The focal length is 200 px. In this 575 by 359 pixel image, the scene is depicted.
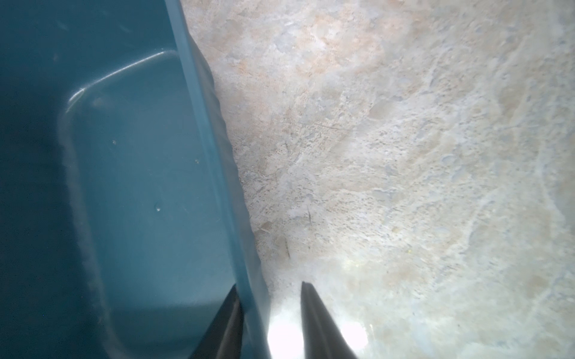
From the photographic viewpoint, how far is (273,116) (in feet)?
0.488

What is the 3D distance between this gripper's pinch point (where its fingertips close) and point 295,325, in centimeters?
7.0

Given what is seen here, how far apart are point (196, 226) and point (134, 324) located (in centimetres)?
9.2

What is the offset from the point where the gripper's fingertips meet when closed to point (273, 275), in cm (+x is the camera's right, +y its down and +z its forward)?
(0.2, 1.5, 5.2)

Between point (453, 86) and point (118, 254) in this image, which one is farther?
point (118, 254)

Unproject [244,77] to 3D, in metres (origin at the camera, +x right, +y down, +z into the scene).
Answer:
(-0.021, -0.072, 0.153)

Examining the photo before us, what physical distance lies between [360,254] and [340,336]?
8.5cm

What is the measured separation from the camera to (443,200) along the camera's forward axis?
130 mm

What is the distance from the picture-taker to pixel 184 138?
15.5 centimetres

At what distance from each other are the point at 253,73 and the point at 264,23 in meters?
0.036

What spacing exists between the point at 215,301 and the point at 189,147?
109 millimetres

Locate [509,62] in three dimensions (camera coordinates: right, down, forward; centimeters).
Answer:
(14.8, -6.9, 12.6)

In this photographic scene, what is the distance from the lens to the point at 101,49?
5.75 inches

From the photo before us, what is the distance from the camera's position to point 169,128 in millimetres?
157

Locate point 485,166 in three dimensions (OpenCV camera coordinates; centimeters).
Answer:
(13.5, -0.8, 12.7)

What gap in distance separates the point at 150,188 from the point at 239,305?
0.122m

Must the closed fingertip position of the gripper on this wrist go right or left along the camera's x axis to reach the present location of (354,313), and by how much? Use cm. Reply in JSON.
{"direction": "right", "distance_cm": 5.7}

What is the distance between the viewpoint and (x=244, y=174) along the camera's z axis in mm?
151

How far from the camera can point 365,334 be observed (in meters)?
0.136

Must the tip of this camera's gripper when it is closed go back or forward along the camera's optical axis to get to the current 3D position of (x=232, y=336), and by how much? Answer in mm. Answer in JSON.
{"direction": "back", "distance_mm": 26}

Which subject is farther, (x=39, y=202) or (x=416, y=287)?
(x=39, y=202)

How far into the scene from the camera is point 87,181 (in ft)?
0.552

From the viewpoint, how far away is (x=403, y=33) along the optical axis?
136 mm

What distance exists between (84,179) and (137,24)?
123mm
